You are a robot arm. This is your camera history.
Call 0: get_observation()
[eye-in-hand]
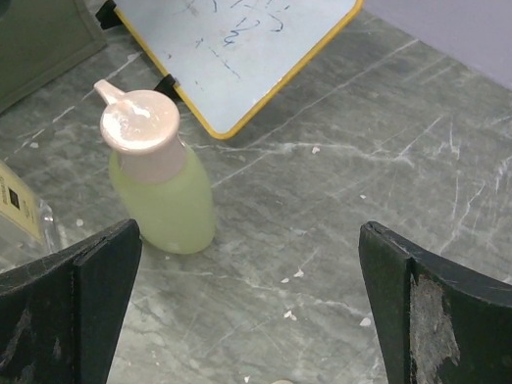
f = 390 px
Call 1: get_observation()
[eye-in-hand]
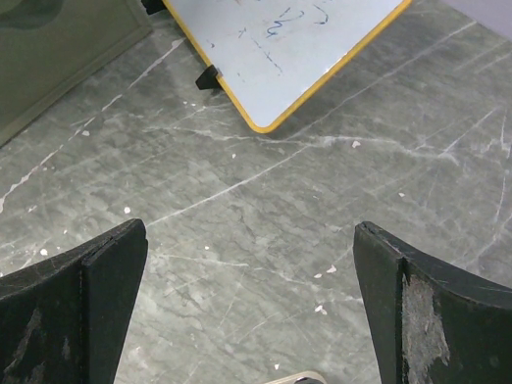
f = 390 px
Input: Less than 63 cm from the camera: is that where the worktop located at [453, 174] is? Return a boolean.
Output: true
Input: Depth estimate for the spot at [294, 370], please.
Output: 36.7 cm
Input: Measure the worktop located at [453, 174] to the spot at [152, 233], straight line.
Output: 33.9 cm
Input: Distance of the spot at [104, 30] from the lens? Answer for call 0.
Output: 50.9 cm
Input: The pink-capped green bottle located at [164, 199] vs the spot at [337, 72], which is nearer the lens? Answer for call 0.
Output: the pink-capped green bottle located at [164, 199]
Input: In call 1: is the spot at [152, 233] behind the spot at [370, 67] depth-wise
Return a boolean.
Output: false
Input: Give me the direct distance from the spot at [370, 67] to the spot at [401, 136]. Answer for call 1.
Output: 10.2 cm
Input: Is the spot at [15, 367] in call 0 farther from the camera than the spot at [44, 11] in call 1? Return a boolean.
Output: false
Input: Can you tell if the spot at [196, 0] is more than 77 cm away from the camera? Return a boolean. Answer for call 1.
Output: false
